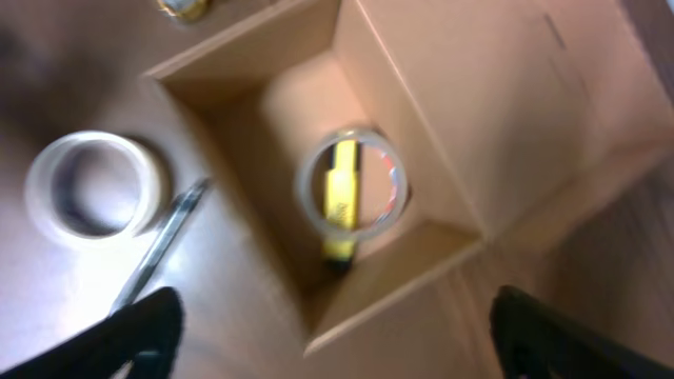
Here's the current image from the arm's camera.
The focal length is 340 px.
Compared with the jaws, the tape roll at <43, 194> is off to the left.
The fingertips would draw level with the tape roll at <43, 194> after a forward move of 170 mm.
